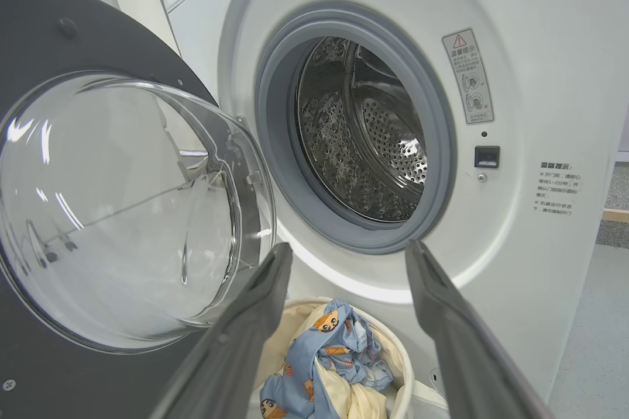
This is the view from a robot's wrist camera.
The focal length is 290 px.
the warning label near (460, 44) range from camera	0.258 m.
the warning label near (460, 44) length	0.084 m.
